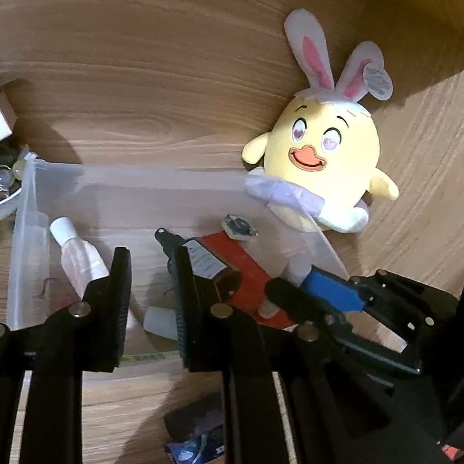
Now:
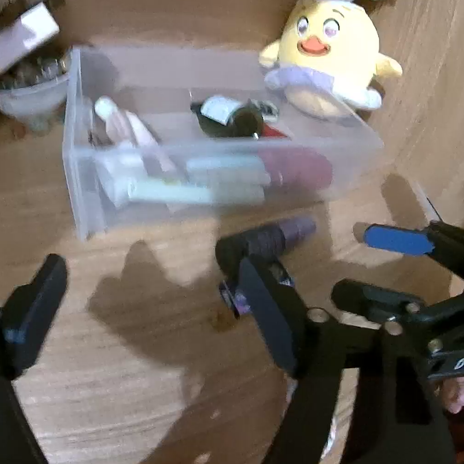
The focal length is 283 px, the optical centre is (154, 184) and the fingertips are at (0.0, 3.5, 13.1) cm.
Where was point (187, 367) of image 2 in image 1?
out of view
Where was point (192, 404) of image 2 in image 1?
out of view
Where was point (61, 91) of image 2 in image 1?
[12, 205]
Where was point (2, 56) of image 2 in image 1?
out of view
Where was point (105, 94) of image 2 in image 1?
[63, 215]
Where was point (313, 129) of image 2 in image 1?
[289, 245]
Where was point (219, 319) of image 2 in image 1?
out of view
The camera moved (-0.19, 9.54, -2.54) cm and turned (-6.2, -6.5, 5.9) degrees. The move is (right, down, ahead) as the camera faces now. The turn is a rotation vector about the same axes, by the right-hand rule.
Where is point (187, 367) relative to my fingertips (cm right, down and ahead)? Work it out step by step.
Same point in image 1: out of view, so can't triangulate
Estimated depth ≈ 13.4 cm
Right of the camera ≈ 1.9 cm
Down from the camera ≈ 10.2 cm
From the fingertips = (right, down, depth) − fingertips = (1.9, 10.2, 13.4) − (0.0, 3.5, 13.1) = (1.9, 6.7, 0.3) cm
Between the fingers? no
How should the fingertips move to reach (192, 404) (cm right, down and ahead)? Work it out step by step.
Same point in image 1: out of view, so can't triangulate
Estimated depth ≈ 11.8 cm
Right of the camera ≈ 2.1 cm
Down from the camera ≈ 11.9 cm
From the fingertips = (right, down, depth) − fingertips = (2.1, 11.9, 11.8) − (0.0, 3.5, 13.1) = (2.1, 8.4, -1.3) cm
Between the fingers? no
